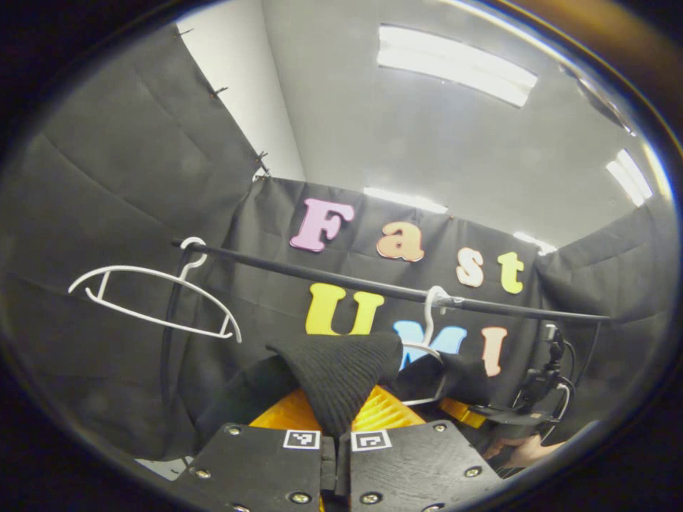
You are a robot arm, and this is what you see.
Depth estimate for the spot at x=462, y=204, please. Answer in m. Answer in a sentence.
Relative to the camera, the spot at x=462, y=204 sits at a depth of 2.89 m.
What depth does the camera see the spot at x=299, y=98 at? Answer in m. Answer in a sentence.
As far as I can tell, the spot at x=299, y=98 is 2.05 m from the camera.
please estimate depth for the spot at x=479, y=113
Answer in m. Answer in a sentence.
From the lens, the spot at x=479, y=113 is about 1.59 m away.
